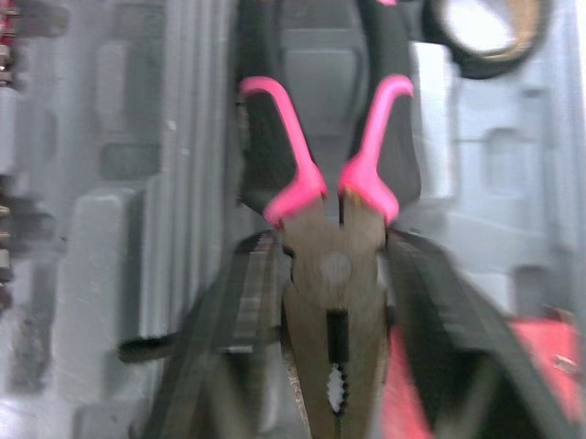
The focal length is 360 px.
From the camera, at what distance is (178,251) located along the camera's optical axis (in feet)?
0.35

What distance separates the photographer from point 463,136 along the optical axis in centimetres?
10.9

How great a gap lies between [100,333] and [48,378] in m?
0.03

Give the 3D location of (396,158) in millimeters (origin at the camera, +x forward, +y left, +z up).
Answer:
(94, -27, 16)

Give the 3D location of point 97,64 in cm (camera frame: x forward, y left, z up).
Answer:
(12.0, 6.6, 5.2)

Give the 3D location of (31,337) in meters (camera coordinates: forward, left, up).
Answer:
(0.113, 0.083, -0.038)

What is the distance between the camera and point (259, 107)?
95mm

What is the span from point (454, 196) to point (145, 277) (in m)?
0.10

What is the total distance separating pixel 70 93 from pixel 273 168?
0.263 ft

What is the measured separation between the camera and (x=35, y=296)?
115 mm

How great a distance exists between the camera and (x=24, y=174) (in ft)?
0.38

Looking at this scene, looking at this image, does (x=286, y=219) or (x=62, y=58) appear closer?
(x=286, y=219)

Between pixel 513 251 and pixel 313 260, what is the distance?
0.209 ft

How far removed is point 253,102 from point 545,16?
10.2cm

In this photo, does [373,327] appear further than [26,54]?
No

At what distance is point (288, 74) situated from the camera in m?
0.11

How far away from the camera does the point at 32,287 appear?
0.12 m

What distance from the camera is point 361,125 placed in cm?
9.2

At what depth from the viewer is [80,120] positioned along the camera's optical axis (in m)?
0.12

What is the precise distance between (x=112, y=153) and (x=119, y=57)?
3.3cm

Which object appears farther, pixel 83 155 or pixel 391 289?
pixel 83 155
